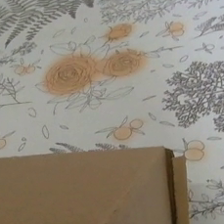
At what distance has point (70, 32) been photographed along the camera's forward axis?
0.34 m

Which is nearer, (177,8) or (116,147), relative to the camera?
(116,147)

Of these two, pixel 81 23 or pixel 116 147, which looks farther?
pixel 81 23

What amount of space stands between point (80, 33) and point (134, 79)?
0.08 metres

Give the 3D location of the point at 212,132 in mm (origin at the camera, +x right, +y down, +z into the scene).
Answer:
(60, 13, 238)

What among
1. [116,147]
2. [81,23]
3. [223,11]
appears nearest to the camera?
[116,147]

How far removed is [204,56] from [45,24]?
0.15m

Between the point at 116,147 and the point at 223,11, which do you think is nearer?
the point at 116,147

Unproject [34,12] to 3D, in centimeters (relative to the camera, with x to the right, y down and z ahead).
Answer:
(-7.6, -9.6, 37.5)

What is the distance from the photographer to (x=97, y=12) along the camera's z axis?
0.35m

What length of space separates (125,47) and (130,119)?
7.4 cm

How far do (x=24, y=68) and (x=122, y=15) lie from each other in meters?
0.09

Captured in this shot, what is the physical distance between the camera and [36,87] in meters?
0.30

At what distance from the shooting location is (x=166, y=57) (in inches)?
11.45

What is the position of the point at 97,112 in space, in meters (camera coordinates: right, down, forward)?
(-0.011, 0.000, 0.270)

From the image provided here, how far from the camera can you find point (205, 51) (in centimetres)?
28.5

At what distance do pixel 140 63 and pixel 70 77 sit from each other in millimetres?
54

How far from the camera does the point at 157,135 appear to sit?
0.805ft

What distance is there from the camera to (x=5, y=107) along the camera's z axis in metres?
0.29

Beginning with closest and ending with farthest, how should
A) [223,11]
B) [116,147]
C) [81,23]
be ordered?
1. [116,147]
2. [223,11]
3. [81,23]

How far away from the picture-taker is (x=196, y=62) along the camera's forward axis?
11.06 inches

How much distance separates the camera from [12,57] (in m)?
0.34

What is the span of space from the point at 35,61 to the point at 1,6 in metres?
0.11
